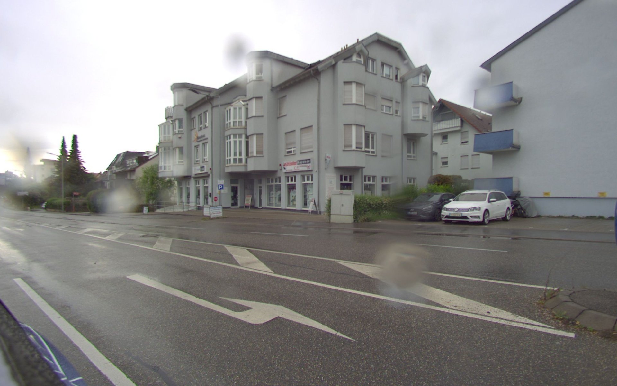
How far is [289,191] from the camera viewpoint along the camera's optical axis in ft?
82.4

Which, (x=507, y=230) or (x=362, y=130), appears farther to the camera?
(x=362, y=130)

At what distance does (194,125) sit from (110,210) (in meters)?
15.0

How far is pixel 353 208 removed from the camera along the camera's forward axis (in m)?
15.5

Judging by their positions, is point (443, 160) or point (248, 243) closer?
point (248, 243)

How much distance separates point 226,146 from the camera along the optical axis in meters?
27.4

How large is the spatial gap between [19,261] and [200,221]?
13473mm

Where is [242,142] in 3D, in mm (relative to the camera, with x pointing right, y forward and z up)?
(-5042, 26356, 3941)

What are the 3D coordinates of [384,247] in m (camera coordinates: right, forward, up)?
(2.19, 8.67, -1.47)

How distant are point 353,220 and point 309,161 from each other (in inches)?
302

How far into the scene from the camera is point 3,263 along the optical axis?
7.96 metres

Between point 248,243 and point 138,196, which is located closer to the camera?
point 248,243

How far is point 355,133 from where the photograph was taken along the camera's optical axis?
70.7ft

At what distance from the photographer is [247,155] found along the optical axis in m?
29.6

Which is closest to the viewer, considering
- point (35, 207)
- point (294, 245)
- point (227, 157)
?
point (294, 245)

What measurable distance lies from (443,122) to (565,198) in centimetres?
2291

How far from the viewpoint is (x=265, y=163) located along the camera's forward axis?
24.7 meters

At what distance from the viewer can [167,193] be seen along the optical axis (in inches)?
1595

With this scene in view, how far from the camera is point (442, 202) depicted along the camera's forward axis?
13.8 meters

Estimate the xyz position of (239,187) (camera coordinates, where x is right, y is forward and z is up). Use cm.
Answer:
(-585, 2910, 43)

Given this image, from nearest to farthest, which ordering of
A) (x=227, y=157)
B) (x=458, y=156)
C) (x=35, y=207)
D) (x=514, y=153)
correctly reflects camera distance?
1. (x=514, y=153)
2. (x=227, y=157)
3. (x=458, y=156)
4. (x=35, y=207)

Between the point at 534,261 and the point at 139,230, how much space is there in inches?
841

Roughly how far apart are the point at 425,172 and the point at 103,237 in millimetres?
24917
